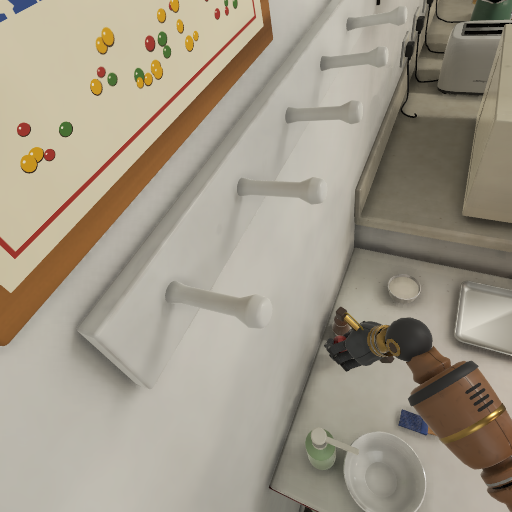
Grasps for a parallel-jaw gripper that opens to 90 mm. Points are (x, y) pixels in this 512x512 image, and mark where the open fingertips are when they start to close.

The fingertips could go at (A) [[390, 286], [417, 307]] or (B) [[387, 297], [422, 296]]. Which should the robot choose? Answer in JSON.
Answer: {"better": "B", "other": "finger_hits_object"}

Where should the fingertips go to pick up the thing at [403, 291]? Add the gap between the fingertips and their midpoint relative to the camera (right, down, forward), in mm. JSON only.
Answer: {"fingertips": [[386, 294], [421, 297]], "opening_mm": 90, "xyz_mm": [403, 108, 1016]}

